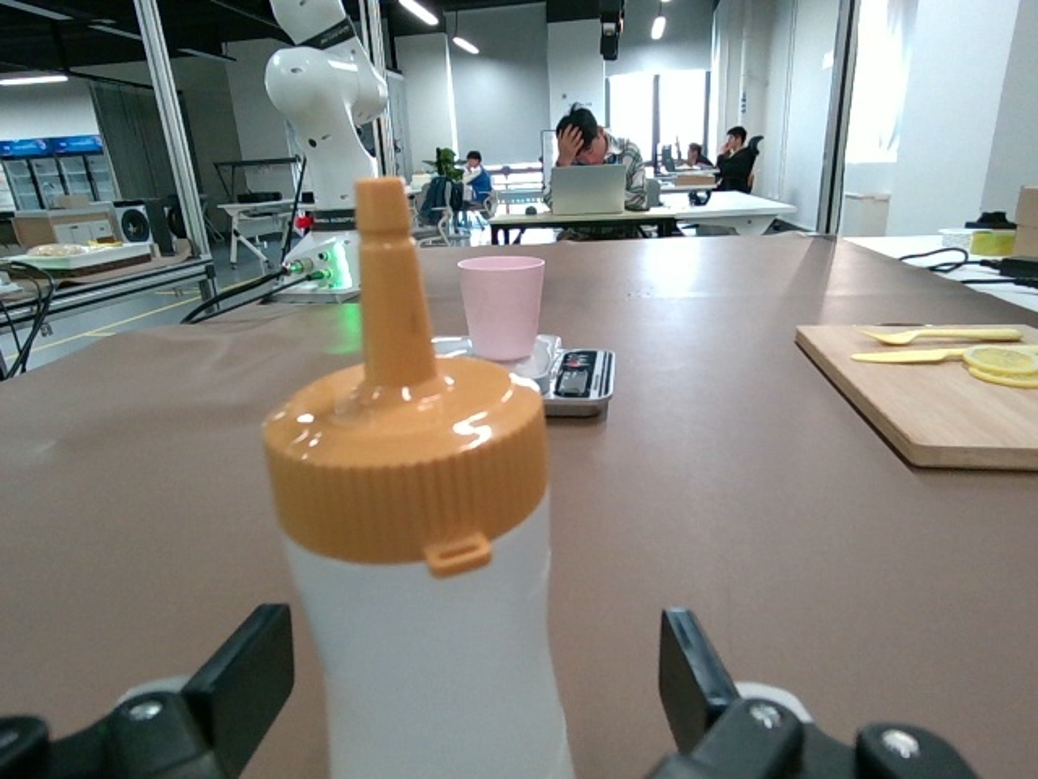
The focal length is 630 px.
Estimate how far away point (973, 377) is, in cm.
51.9
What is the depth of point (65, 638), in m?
0.293
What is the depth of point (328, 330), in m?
0.857
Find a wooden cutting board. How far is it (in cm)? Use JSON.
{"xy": [938, 414], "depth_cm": 44.9}
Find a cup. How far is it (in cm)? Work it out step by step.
Position in the image: (503, 288)
Edge pixels: (464, 309), (539, 309)
Size in pixels = 539 − 464 = 75 px
Actual size ≈ 6.5 cm
Distance = focal length × actual size / size in pixels = 630 × 6.5 / 75 = 54.6 cm
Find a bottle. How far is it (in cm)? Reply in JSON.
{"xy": [409, 458], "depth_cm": 9.3}
